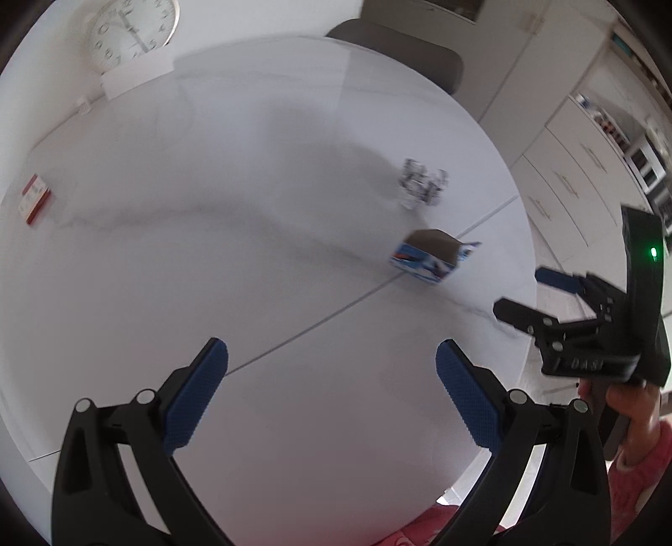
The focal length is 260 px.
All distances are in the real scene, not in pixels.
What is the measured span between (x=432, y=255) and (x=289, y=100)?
14.25 inches

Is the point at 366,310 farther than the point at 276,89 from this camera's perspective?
No

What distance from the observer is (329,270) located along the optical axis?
0.26m

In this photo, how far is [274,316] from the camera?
0.770 ft

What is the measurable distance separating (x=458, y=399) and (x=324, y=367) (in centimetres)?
15.5

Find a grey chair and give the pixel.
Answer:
(402,45)

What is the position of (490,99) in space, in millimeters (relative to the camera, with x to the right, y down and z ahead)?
(1096, -1208, 1227)

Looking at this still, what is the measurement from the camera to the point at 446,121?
1.420 feet

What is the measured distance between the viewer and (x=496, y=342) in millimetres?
261

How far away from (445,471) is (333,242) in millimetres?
281

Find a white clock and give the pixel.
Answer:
(132, 27)

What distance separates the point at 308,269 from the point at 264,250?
50 millimetres

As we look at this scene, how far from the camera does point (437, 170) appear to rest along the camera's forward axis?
35.6cm

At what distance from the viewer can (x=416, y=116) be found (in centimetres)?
41.6

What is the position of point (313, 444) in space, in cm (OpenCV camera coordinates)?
(-1.6, 15.2, 19.5)

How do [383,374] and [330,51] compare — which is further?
[330,51]

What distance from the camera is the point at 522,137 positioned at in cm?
119.0

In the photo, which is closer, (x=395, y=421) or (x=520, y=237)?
(x=395, y=421)

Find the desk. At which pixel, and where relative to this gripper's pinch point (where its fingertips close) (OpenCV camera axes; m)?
(209, 251), offset (-0.126, -0.058, 0.118)

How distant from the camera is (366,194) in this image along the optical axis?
309mm
